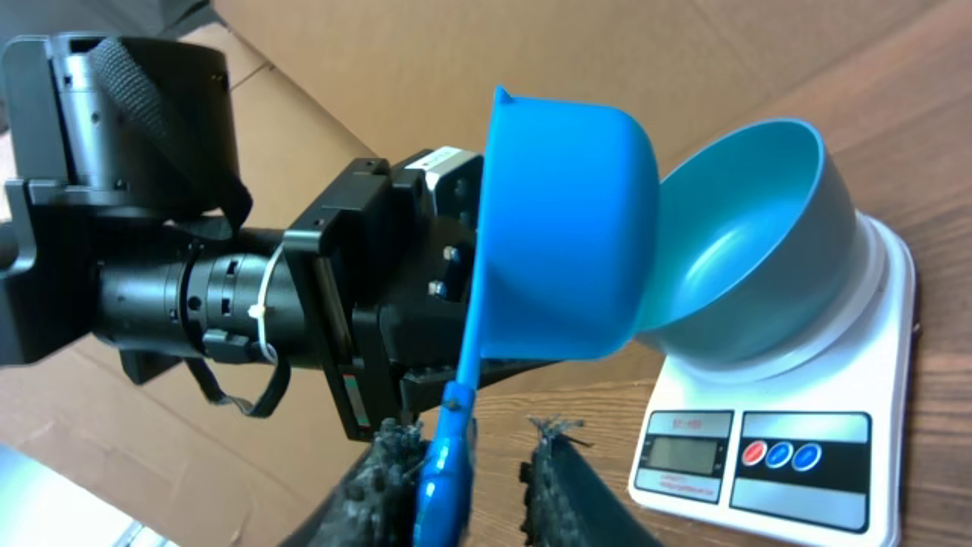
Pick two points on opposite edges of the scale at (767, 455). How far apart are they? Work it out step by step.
True size ≈ 14.6 cm
Opposite edges: (666, 363), (906, 385)
Apparent size = √((906 - 666)² + (385 - 363)²) = 241 px
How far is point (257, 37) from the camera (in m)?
0.935
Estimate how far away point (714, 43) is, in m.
0.548
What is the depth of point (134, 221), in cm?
19.5
